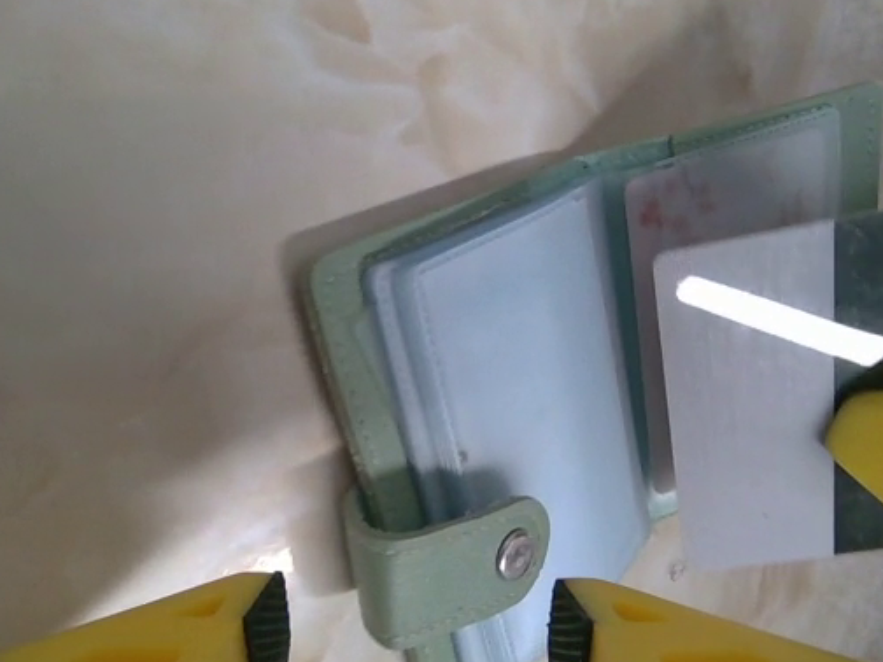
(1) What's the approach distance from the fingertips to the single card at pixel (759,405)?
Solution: 6.4cm
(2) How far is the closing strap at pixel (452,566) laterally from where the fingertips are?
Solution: right 0.6cm
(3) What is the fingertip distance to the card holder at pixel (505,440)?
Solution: 4.9cm
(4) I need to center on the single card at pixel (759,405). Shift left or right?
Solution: right
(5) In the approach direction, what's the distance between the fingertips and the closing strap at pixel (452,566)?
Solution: 2.4cm
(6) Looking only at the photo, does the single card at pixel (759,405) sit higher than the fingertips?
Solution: yes
